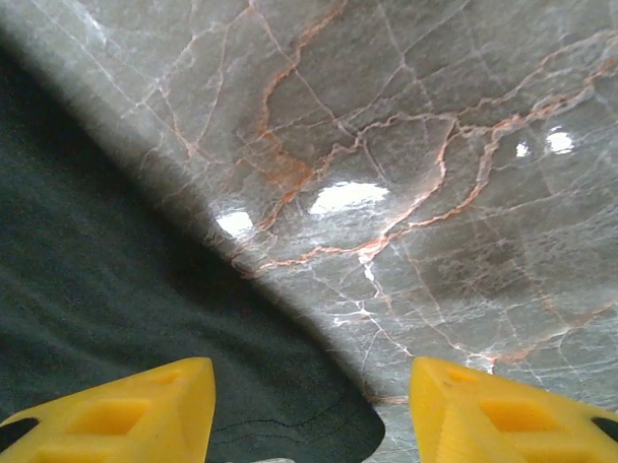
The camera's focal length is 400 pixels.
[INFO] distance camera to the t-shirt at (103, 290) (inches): 5
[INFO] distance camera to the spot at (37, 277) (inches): 5
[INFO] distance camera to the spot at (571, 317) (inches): 4
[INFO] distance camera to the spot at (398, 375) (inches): 5
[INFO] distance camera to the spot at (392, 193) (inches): 3
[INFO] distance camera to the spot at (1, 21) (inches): 3
